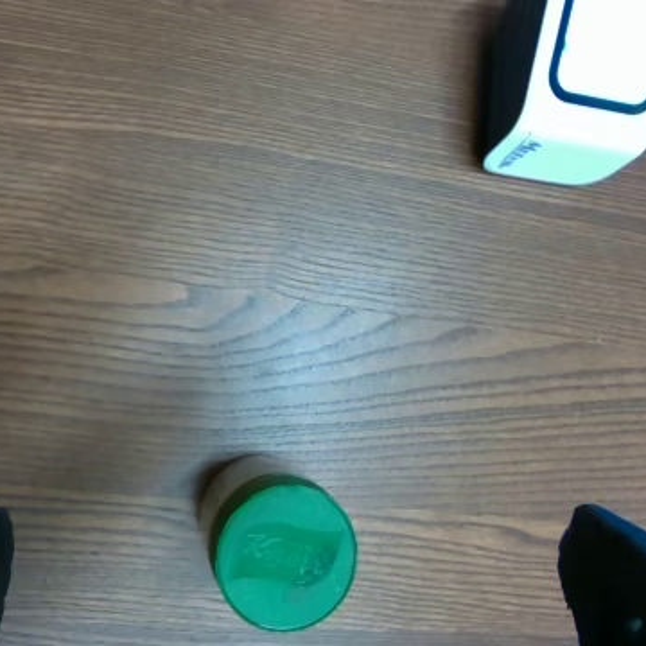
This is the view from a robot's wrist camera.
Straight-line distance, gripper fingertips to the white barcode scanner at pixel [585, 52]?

around 34.4 centimetres

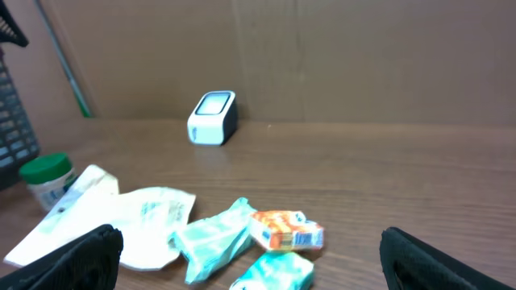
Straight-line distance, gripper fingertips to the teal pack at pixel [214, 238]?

around 22.9 centimetres

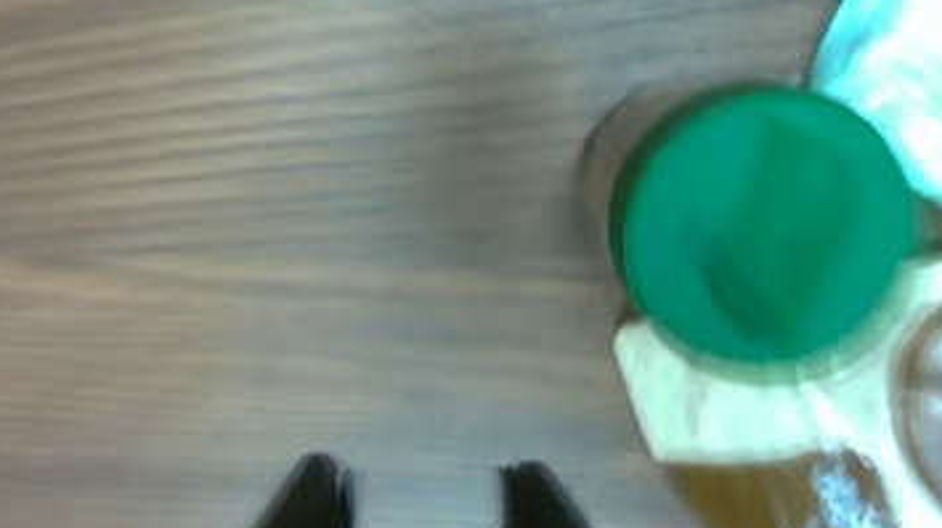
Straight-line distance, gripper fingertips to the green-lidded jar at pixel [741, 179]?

around 13.0 centimetres

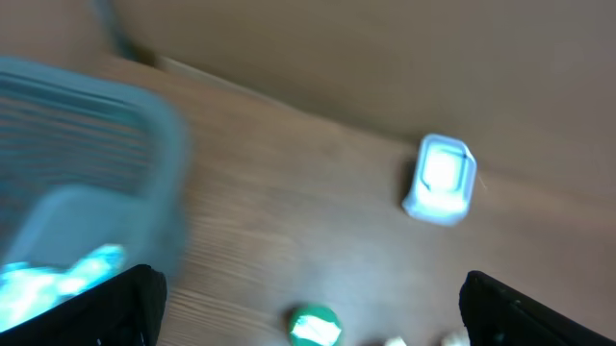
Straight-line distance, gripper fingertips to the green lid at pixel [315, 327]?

around 34.5 centimetres

